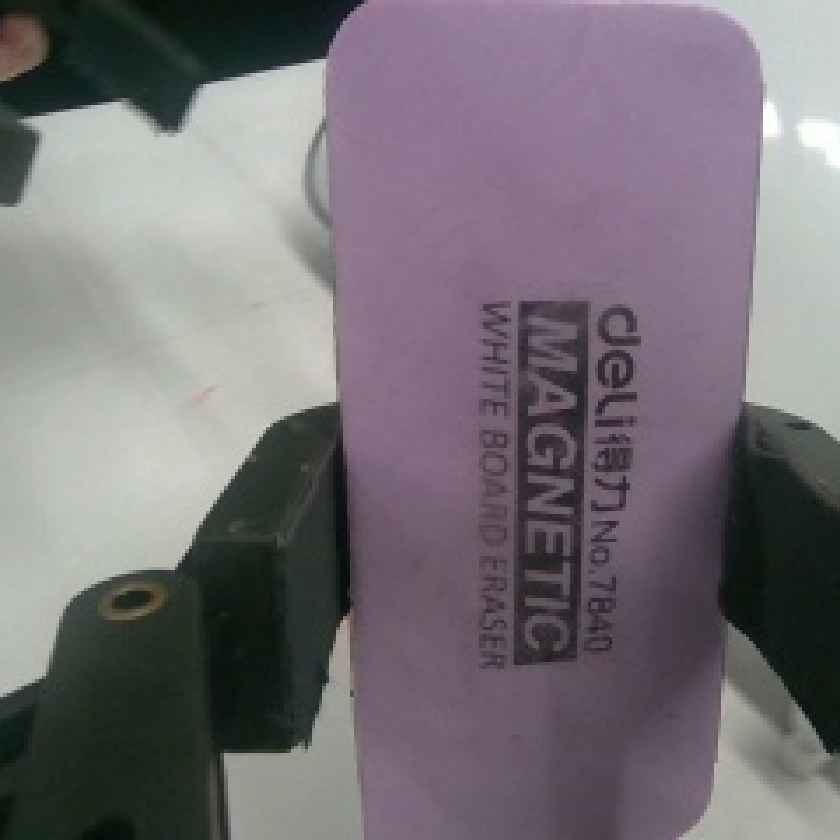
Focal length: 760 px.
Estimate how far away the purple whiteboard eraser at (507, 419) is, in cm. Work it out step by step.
True size ≈ 4.6 cm
Endpoints: (344, 419), (736, 419)
Size in pixels = 736 - 344 = 392 px
Depth = focal length * true size / size in pixels = 760 * 4.6 / 392 = 8.9 cm
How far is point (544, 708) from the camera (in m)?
0.092
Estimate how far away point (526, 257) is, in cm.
8.3
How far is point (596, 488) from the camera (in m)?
0.089
